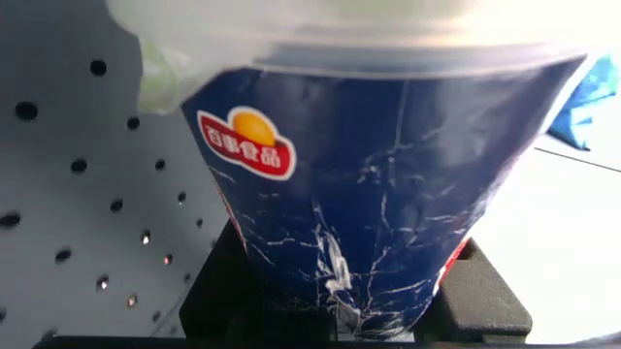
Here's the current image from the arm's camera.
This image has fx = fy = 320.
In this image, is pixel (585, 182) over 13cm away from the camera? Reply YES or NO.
YES.
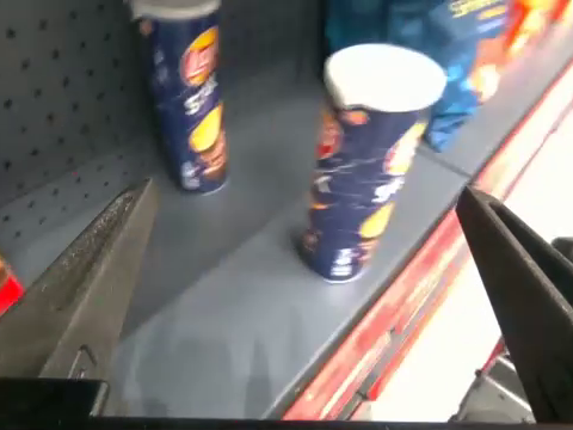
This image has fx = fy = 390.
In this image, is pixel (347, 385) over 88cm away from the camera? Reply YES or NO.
NO.
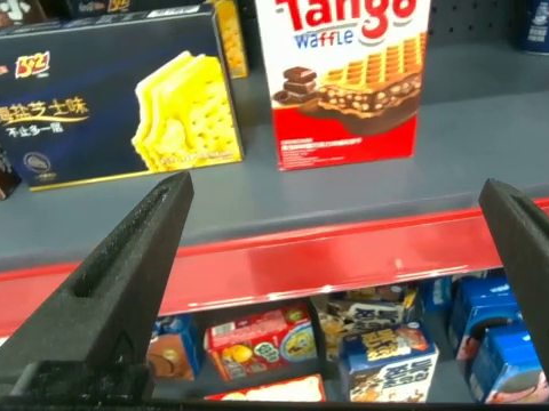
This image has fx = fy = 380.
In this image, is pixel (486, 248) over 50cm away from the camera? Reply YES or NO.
NO.
